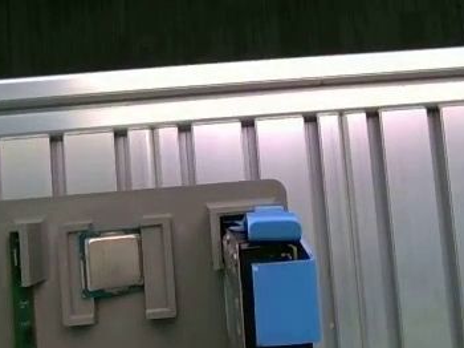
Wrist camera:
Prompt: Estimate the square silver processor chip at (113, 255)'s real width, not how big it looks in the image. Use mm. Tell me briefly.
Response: About 31 mm, judging by the image.

